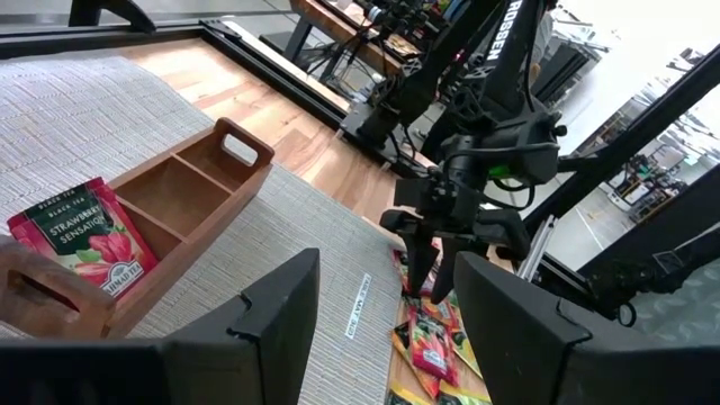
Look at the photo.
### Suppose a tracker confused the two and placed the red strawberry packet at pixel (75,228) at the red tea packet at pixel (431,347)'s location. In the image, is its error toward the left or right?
Right.

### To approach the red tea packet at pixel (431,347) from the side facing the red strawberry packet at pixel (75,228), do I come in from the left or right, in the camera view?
Left.

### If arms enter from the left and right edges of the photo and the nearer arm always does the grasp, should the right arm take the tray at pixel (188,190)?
No.

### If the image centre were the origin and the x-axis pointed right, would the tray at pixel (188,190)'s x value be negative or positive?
Negative.

